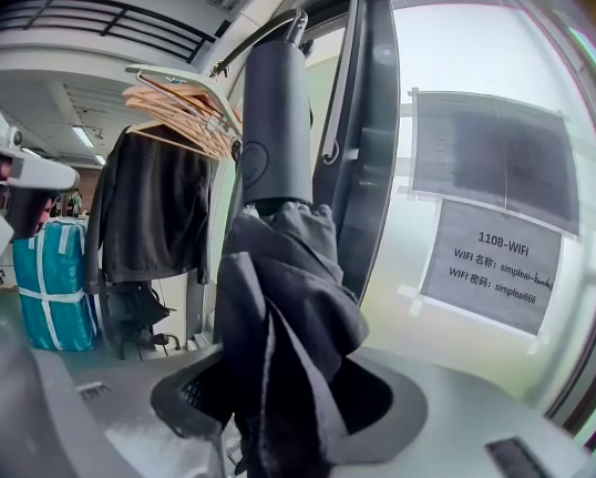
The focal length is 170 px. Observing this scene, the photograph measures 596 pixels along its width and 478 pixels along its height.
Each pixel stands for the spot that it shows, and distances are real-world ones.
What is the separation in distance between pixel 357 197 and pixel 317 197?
0.10m

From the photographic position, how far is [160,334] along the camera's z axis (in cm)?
80.0

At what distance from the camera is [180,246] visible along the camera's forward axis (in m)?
0.70

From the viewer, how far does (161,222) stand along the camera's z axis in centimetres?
60.6

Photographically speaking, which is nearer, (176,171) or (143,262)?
(143,262)

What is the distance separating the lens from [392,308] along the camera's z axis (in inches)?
13.00

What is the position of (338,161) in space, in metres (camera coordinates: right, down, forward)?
(0.094, -0.182, 0.374)

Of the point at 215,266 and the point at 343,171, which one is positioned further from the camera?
the point at 215,266

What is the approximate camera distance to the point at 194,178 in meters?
0.68

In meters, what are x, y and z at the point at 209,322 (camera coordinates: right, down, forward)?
(-0.661, 0.615, 1.071)

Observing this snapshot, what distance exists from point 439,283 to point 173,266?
0.97 metres

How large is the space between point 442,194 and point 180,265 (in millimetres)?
994

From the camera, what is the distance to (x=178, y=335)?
0.97 meters

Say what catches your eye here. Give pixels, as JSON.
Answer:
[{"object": "folded black umbrella", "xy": [278, 267]}]

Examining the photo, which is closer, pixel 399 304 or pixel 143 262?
pixel 399 304

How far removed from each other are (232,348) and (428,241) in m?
0.39

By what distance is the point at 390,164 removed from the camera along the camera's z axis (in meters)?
0.36

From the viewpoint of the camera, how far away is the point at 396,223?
0.35 meters
